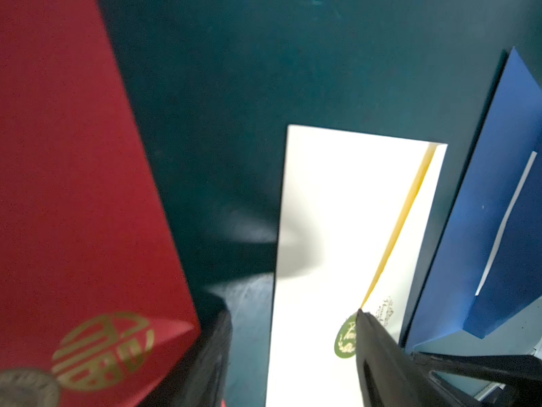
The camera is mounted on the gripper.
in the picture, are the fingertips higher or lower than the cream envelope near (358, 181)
Lower.
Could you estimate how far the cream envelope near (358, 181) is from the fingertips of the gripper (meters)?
0.068 m.
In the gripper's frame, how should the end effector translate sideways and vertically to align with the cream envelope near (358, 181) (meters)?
Right by 0.032 m, up by 0.043 m.
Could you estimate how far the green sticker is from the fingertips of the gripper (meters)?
0.063 m.
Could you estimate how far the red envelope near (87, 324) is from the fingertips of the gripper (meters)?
0.070 m.
